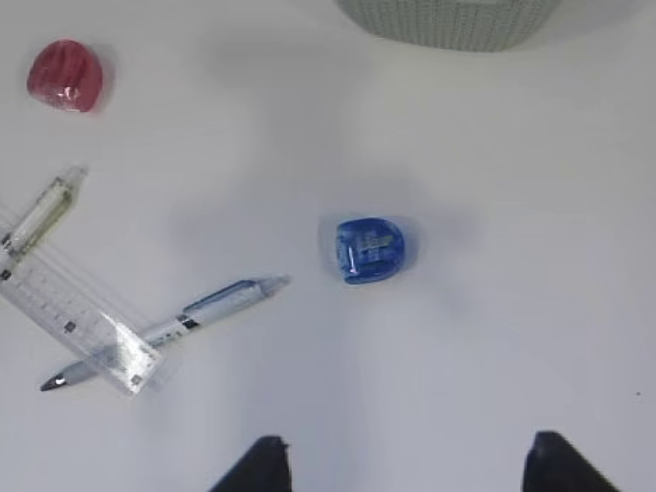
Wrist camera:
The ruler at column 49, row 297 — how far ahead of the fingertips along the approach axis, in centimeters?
~28.5 centimeters

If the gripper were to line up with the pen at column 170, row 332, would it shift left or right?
left

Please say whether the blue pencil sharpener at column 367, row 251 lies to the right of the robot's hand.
no

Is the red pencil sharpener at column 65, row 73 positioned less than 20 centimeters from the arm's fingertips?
no

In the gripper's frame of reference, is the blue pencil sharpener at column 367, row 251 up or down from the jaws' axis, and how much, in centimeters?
down: 6.1 centimeters

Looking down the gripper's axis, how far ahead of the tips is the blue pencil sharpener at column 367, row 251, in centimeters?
~27.8 centimeters

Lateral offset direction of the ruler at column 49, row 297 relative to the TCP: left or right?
left

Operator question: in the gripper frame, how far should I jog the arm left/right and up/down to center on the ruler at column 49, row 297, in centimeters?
left: 20.5 centimeters / down: 9.1 centimeters

